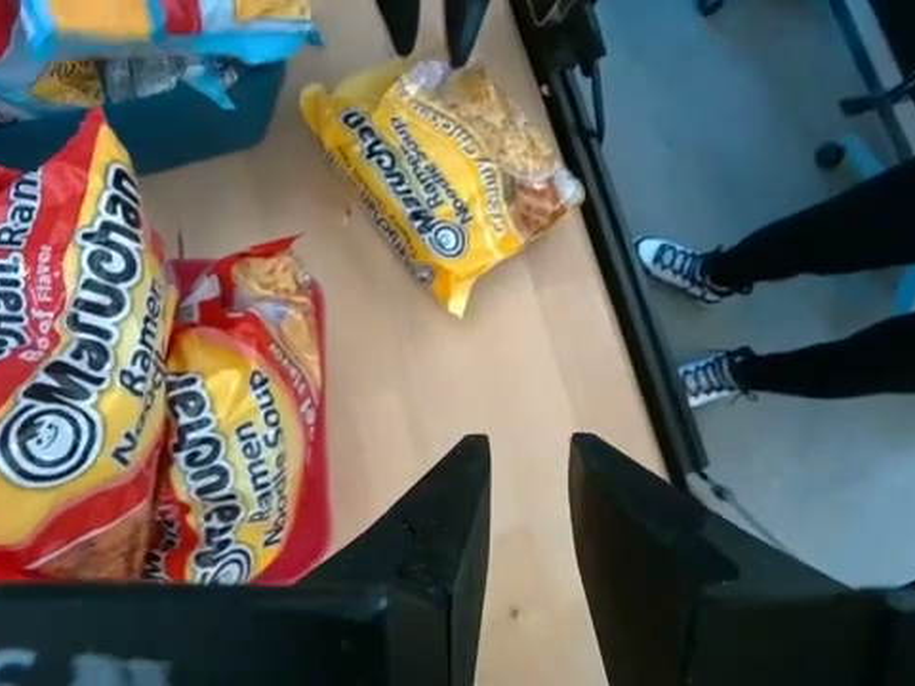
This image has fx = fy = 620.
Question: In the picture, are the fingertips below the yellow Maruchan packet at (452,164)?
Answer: Yes.

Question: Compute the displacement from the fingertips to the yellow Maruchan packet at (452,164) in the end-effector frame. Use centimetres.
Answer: That's 2.0 cm to the left, 3.5 cm up and 24.9 cm forward.

